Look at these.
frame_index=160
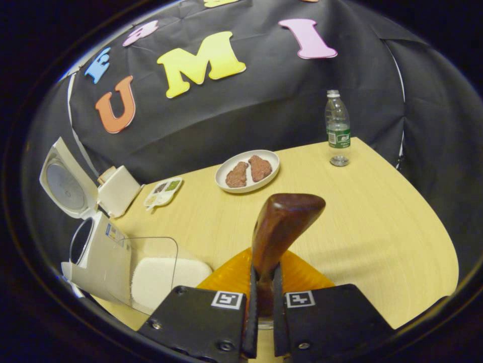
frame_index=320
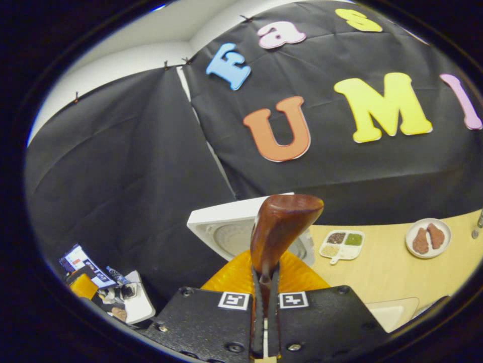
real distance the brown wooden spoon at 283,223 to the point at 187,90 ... 103 cm
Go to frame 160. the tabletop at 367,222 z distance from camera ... 22 cm
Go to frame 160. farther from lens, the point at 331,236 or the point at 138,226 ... the point at 138,226
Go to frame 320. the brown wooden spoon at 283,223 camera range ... 7 cm
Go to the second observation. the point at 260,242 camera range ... 9 cm
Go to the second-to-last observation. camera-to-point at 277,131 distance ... 61 cm
